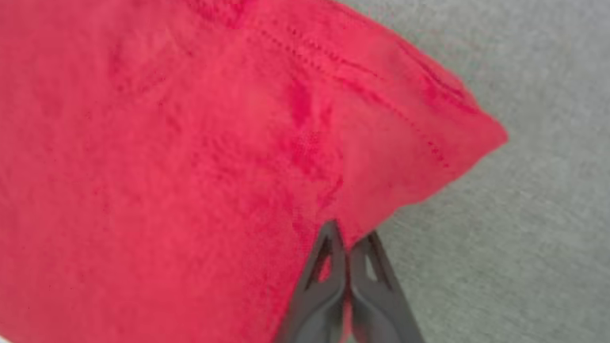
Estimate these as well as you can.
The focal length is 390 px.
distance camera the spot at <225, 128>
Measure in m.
Roughly 0.130 m
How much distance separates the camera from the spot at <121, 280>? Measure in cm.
Roughly 13.1 cm
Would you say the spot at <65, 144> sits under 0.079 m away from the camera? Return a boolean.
False
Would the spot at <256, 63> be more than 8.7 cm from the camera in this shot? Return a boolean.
True
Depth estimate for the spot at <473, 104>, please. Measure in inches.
Roughly 5.0 in
